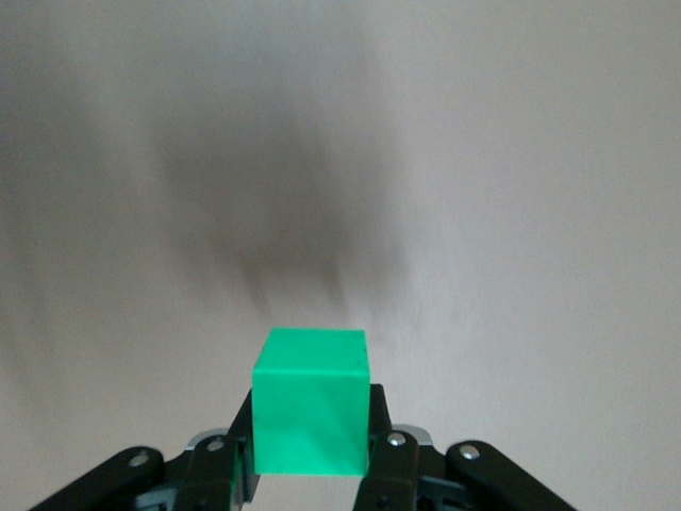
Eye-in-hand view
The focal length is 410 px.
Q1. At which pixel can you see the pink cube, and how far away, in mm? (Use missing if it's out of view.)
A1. missing

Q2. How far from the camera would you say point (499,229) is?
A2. About 223 millimeters

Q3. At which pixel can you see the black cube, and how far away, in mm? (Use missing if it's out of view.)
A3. missing

